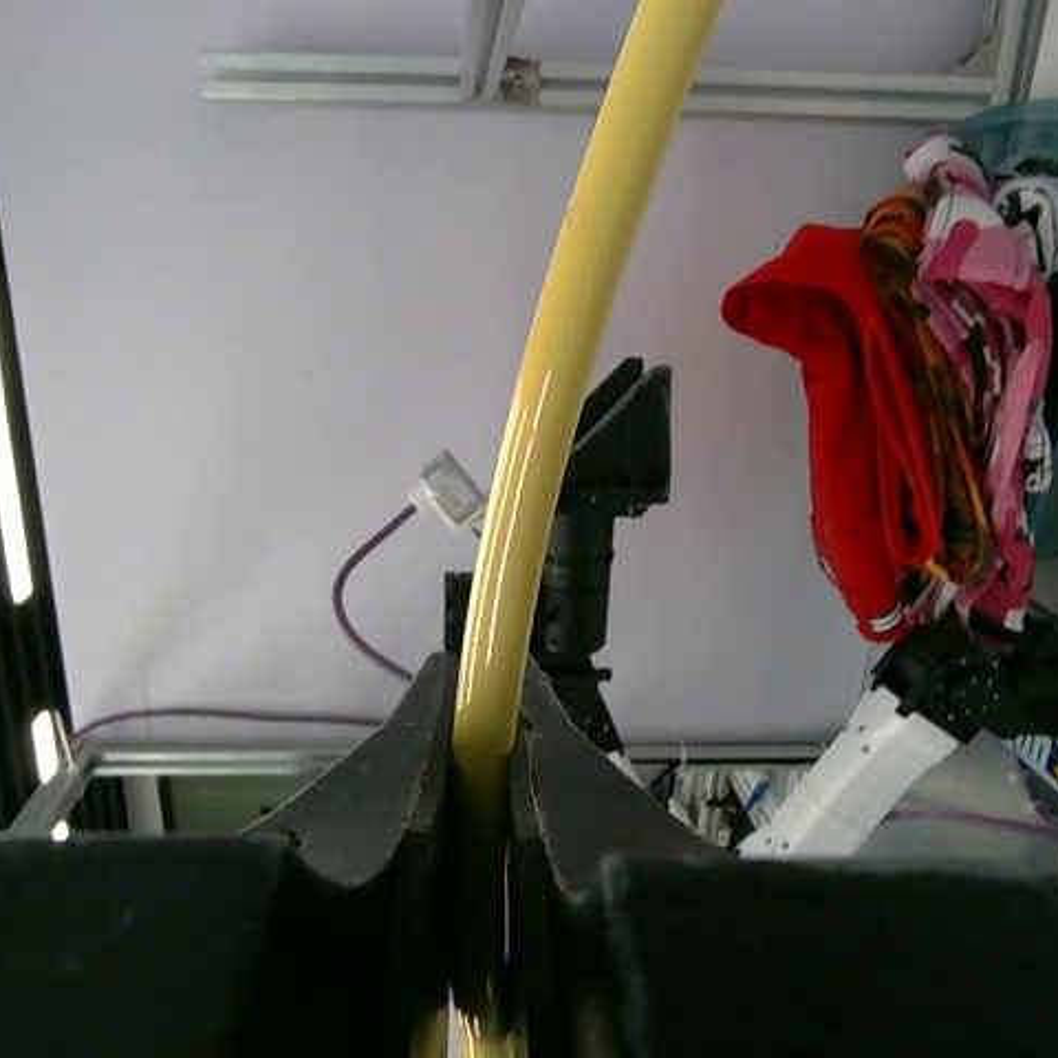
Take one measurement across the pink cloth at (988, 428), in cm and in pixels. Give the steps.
Real size ~ 34.4 cm
Edges: (973, 157), (999, 622)
Size in pixels = sqrt((999 - 973)**2 + (622 - 157)**2) = 466 px
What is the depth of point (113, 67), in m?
0.746
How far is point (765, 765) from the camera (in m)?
1.025
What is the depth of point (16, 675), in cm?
283.7
